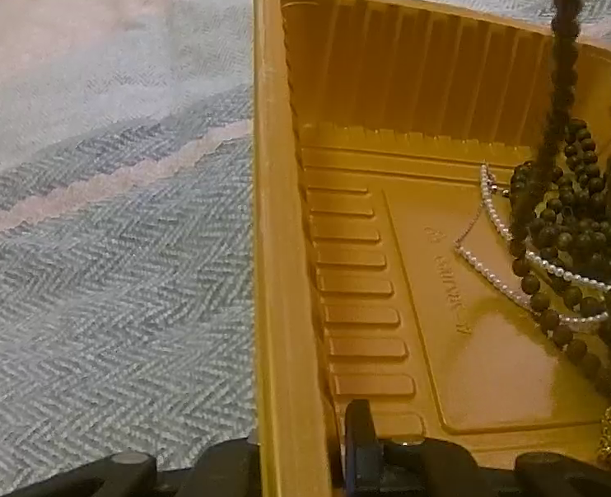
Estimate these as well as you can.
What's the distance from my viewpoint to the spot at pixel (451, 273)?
23.3 cm
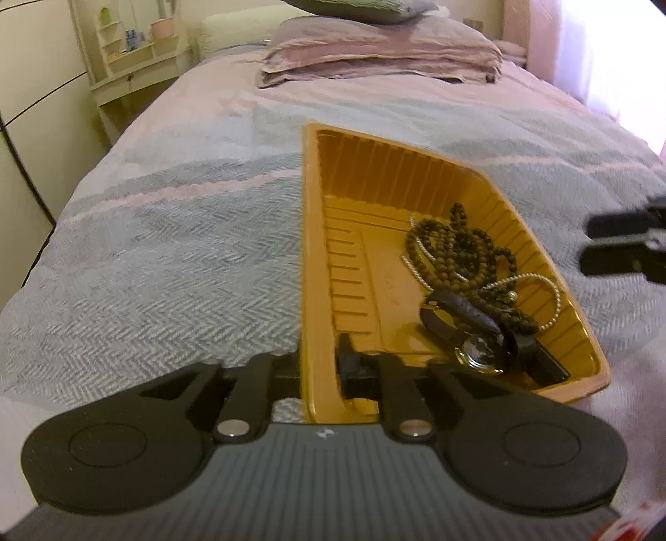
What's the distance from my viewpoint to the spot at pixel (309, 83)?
67.8 cm
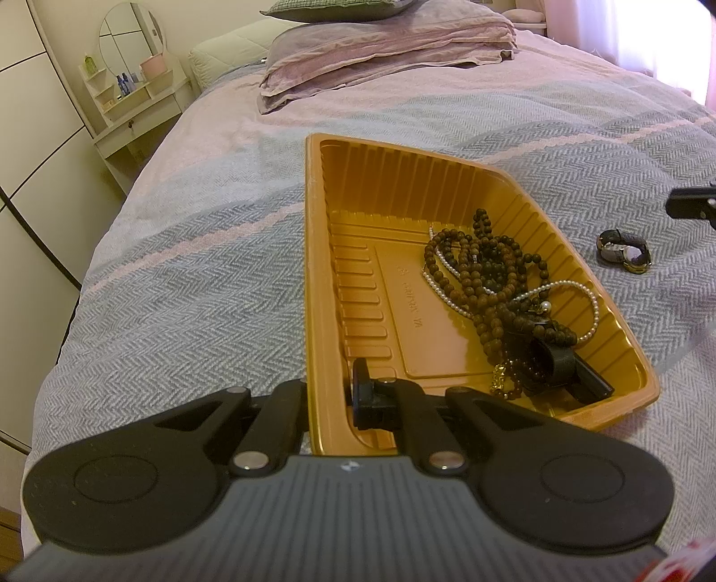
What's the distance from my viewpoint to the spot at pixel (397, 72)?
71.5 cm
